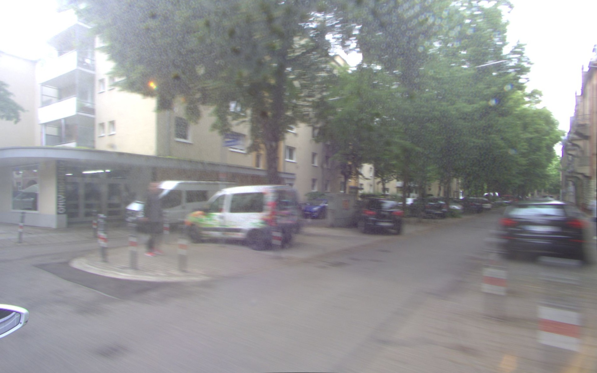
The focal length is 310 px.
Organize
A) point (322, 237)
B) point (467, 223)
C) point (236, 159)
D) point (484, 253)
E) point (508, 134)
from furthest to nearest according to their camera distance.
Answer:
point (508, 134) > point (236, 159) > point (467, 223) > point (322, 237) > point (484, 253)

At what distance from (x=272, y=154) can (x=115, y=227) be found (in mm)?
8257

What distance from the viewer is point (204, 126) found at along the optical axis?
65.7 ft

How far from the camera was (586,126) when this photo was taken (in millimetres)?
26153

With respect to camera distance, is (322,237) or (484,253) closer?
(484,253)

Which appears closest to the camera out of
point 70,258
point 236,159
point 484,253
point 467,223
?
point 70,258

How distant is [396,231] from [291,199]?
19.5ft

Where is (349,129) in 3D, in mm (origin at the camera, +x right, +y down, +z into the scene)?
(2690, -3212, 16197)

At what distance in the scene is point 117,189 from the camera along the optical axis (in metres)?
22.1

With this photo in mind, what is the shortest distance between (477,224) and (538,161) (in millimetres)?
51249

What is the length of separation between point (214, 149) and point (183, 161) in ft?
13.5

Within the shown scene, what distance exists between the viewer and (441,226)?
16454mm

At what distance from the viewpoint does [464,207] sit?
91.7ft

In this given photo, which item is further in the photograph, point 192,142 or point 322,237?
point 192,142

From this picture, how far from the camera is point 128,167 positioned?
717 inches

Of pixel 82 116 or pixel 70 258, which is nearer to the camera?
pixel 70 258

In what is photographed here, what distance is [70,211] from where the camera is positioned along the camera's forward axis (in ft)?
51.8

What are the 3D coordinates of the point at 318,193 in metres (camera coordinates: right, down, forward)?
(2.01, 0.14, 30.64)

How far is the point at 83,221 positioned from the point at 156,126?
5973 mm

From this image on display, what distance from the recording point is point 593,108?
2548 centimetres

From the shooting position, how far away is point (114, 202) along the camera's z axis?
763 inches

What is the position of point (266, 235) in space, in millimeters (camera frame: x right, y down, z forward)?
(-881, 1115, 8216)

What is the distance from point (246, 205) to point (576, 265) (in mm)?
8814
